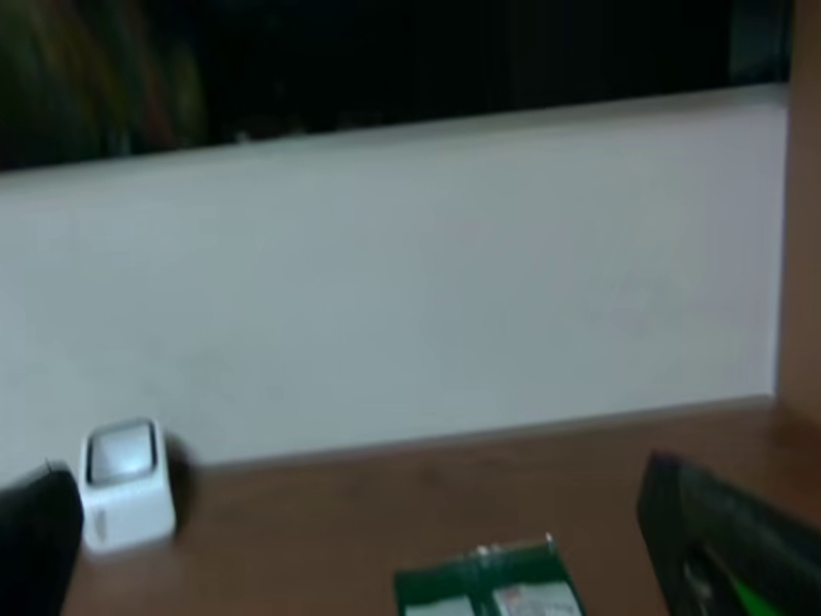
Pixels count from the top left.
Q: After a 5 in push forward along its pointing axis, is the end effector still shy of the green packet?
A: Yep
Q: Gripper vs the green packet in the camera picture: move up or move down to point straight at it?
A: Shift down, then it points at the green packet.
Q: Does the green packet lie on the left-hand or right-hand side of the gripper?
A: Right!
